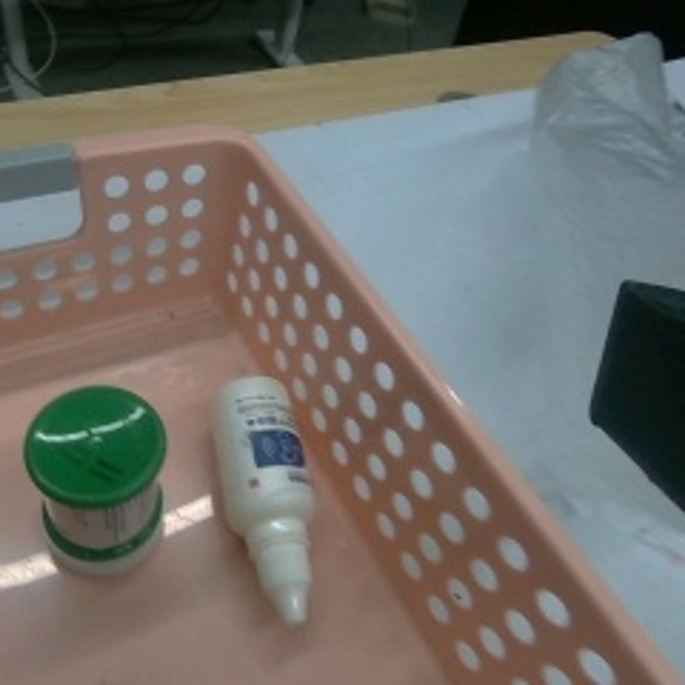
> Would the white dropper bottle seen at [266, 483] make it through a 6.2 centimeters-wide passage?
Yes
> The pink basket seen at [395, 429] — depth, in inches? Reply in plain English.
The distance from the camera to the pink basket seen at [395, 429] is 7.5 inches.
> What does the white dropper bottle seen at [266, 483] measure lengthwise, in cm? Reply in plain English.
The longest measurement of the white dropper bottle seen at [266, 483] is around 8.2 centimeters.
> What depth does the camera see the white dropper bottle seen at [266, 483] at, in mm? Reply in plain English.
In this image, the depth of the white dropper bottle seen at [266, 483] is roughly 201 millimeters.
